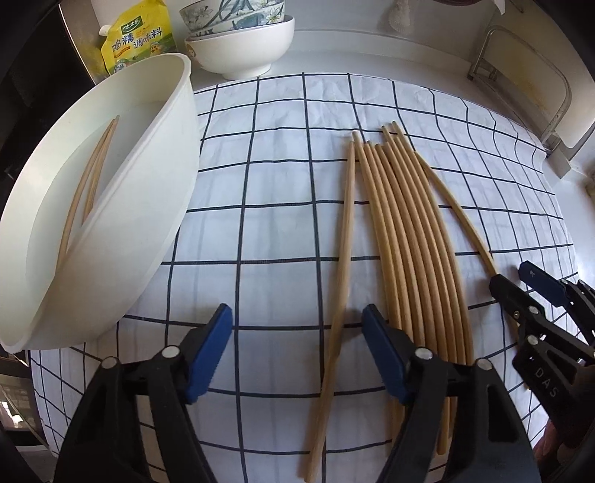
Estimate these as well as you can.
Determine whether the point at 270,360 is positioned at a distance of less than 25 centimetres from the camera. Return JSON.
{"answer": true}
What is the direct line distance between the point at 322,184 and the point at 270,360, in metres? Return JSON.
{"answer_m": 0.118}
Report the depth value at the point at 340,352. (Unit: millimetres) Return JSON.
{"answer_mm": 114}
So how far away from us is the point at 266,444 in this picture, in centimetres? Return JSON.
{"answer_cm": 9.4}
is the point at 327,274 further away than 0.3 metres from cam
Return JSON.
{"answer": false}
